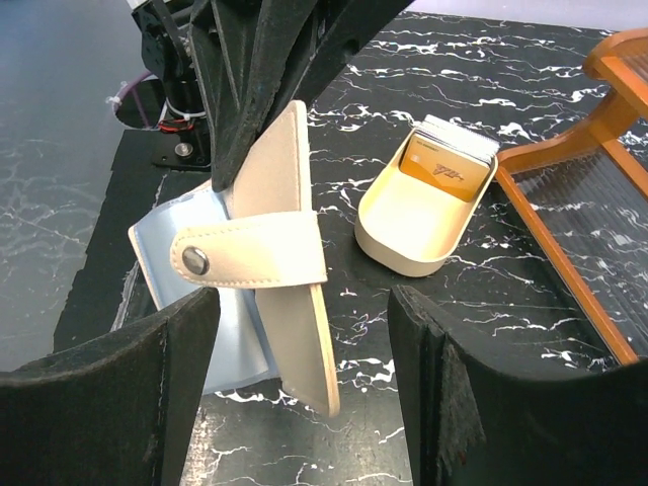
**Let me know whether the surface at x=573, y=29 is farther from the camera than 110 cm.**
no

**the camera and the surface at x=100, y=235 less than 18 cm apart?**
no

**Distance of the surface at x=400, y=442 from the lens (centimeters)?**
32.6 cm

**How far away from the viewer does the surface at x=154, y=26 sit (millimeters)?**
365 mm

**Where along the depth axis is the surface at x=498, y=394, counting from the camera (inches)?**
2.4 in

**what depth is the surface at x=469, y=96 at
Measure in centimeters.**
55.1 cm

